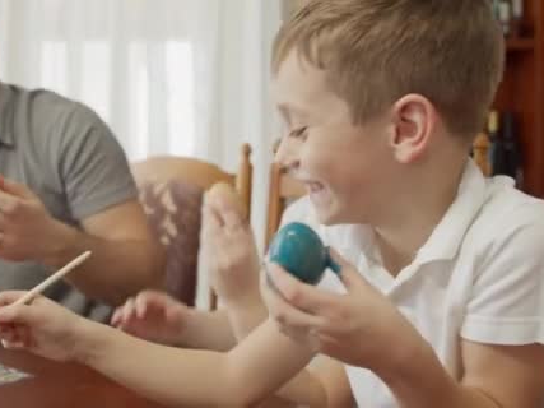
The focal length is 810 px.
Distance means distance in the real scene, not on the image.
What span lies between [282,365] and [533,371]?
0.28m

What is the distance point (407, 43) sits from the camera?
0.83 meters

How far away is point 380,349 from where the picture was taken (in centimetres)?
65

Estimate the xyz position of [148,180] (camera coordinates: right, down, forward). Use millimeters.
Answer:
(-279, -53, 1812)

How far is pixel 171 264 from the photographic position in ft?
5.67

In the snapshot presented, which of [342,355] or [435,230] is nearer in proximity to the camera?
[342,355]

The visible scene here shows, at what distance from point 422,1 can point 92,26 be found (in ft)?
6.28

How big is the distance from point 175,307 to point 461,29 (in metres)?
0.46

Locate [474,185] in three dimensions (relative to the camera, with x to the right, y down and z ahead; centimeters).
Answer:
(22, -2, 88)

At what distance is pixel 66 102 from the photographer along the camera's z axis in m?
1.61

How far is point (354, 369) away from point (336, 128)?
1.07 ft

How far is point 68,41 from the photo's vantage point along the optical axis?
2.58 metres

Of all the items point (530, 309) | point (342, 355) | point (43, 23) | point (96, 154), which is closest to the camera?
point (342, 355)

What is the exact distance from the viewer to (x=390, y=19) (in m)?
0.84

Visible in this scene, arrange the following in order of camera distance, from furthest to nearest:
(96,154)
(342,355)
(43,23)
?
(43,23) > (96,154) > (342,355)

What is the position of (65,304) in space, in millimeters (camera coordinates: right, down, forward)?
(-399, 194, 1542)

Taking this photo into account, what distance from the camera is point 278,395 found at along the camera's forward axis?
39.3 inches

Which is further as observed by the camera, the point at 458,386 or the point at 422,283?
the point at 422,283

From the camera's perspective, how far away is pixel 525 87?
2.55 meters

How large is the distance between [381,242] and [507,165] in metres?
1.68

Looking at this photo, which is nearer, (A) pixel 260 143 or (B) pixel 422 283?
(B) pixel 422 283

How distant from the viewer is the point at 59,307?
0.87 meters

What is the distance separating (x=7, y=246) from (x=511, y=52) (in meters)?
1.85
